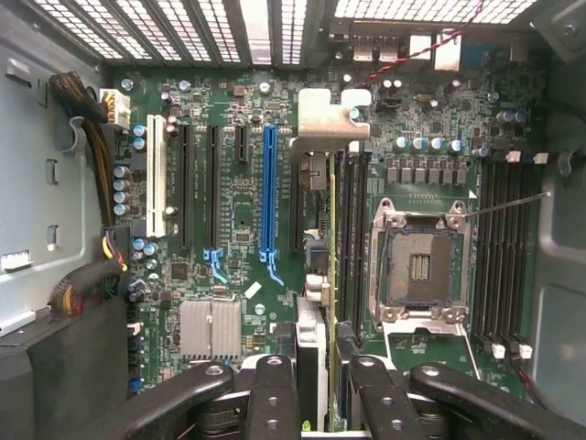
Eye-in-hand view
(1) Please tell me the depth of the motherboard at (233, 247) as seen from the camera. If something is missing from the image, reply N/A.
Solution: 27.3 centimeters.
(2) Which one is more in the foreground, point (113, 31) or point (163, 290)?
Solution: Point (113, 31).
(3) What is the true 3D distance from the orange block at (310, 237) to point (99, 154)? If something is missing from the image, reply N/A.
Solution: N/A
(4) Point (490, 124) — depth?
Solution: 27.1 centimeters.
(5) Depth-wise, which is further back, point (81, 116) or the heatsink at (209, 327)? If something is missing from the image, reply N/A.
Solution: The heatsink at (209, 327).
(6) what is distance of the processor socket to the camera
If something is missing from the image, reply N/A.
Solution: 27.6 centimeters.
